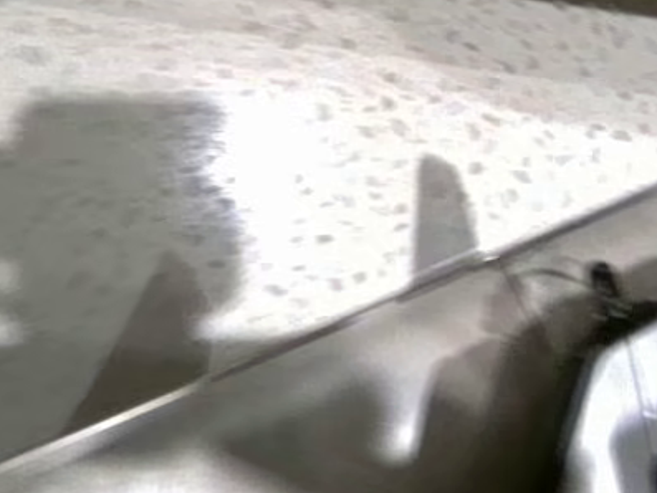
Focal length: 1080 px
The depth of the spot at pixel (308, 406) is 24 cm.
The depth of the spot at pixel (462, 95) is 25 cm.
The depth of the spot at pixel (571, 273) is 26 cm.
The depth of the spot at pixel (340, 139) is 24 cm.
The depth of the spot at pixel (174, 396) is 23 cm.
